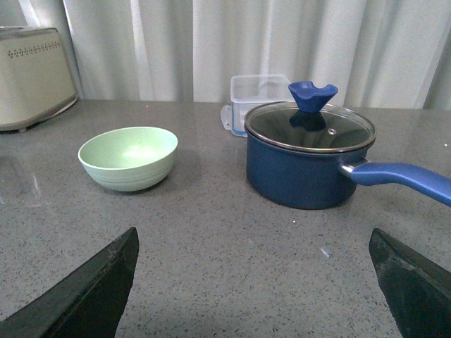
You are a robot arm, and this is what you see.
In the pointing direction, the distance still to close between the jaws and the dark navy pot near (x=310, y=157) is 20 cm.
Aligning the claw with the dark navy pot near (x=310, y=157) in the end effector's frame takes 8 cm right and 7 cm down.
